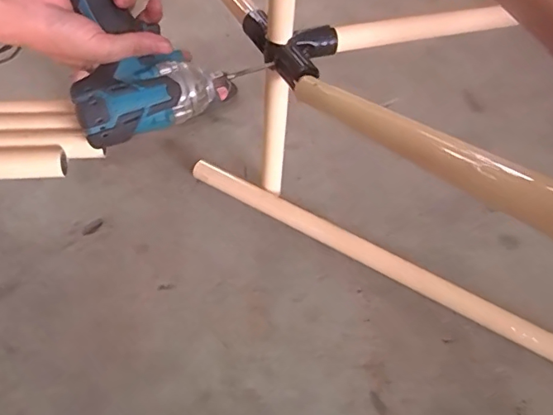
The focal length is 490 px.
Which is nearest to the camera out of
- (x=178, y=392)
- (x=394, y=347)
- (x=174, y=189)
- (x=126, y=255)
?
(x=178, y=392)

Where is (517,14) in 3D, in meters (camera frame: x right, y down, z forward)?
(0.099, -0.079, 0.203)

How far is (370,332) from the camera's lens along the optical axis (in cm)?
56.0

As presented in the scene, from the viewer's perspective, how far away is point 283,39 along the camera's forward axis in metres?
0.52

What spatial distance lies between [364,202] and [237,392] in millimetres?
340

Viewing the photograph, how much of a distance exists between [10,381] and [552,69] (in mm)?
966

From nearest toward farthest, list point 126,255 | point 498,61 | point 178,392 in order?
point 178,392 → point 126,255 → point 498,61

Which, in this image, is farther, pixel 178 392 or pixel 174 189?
pixel 174 189

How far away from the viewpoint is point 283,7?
0.50 meters

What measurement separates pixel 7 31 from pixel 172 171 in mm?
331

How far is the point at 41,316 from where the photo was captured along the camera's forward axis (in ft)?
1.75

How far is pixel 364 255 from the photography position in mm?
619

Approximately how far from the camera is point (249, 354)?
529mm

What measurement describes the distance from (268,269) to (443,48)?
667 millimetres

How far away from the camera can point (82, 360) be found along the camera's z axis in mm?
509

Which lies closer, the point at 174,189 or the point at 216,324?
the point at 216,324

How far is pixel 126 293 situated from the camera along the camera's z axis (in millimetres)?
568

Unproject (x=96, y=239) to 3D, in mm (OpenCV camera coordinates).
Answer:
(-227, 40, 621)

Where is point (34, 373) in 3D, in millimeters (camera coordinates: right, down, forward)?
(-244, 167, 497)

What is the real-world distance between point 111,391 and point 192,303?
12.4cm

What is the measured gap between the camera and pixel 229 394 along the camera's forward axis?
50.0cm

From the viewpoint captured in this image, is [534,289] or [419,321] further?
[534,289]

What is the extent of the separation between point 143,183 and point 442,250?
1.368 ft
